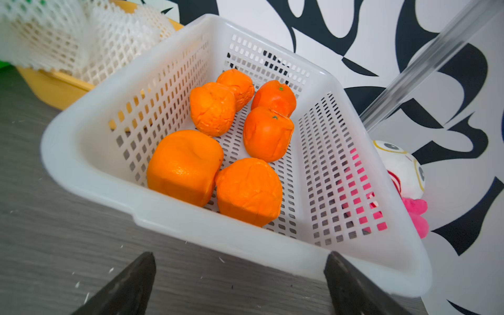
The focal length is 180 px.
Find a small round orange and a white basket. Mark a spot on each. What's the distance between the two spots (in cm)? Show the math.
Small round orange: at (212, 101), depth ≈ 23.4 cm
White basket: at (331, 172), depth ≈ 23.6 cm
Offset in the image plane ≈ 18.2 cm
Depth offset = 23.6 - 23.4 = 0.2 cm
Total distance = √(offset in the image plane² + depth offset²) = √(18.2² + 0.2²) = 18.2 cm
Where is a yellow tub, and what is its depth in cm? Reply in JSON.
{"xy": [55, 87], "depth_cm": 17.8}
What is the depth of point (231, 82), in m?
0.291
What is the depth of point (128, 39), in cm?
19.1
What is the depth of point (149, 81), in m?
0.161
